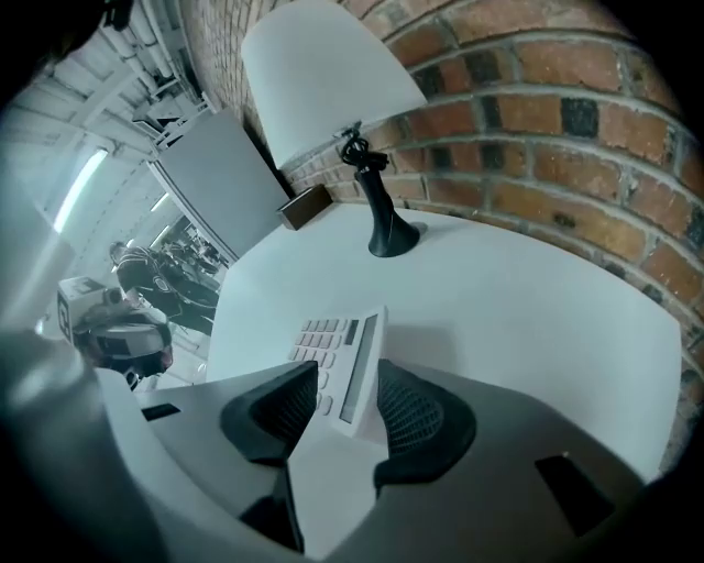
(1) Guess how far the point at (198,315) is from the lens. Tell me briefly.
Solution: Its depth is about 136.5 centimeters.
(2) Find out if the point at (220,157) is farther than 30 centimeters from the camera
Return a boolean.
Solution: true
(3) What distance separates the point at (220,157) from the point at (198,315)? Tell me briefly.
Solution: Best guess: 153.4 centimeters.
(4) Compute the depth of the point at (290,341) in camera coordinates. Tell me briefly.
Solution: About 25.8 centimeters from the camera.
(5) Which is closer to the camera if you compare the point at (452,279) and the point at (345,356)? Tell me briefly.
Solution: the point at (345,356)
